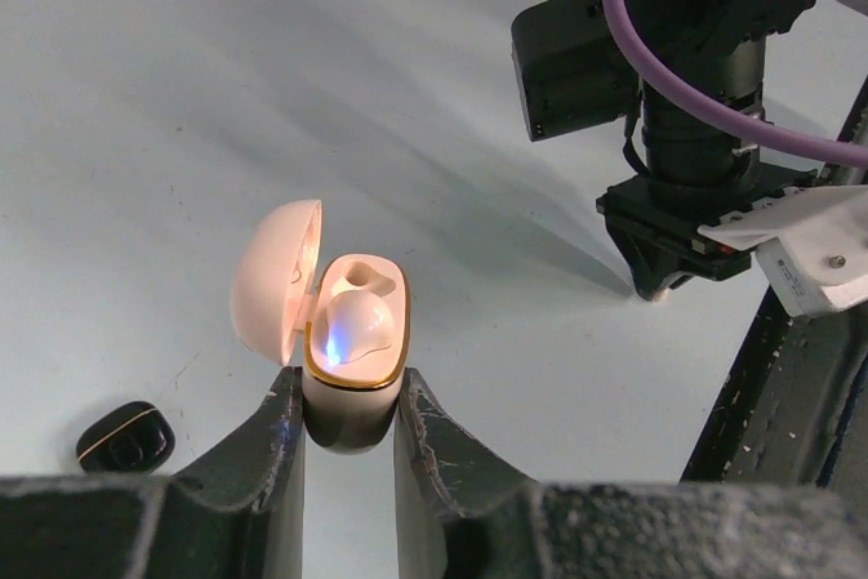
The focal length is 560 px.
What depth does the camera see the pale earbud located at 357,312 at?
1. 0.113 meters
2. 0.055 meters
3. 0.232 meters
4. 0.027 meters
1. 0.113 meters
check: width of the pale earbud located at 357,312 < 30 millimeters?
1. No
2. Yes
2. Yes
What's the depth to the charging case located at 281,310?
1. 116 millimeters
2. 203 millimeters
1. 116 millimeters
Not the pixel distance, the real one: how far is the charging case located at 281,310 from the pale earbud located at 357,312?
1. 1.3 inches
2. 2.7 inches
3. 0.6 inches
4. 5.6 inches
3. 0.6 inches
